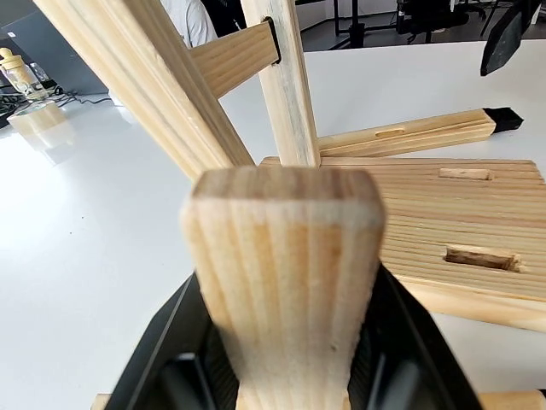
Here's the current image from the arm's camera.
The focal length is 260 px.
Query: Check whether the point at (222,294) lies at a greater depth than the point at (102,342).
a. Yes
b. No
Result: b.
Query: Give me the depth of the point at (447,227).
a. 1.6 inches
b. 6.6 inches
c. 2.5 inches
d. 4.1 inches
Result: b.
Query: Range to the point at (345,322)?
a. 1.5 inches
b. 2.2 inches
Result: b.
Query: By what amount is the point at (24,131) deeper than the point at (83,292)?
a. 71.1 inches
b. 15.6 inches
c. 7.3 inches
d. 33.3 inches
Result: b.
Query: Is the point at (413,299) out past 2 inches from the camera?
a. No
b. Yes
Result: b.
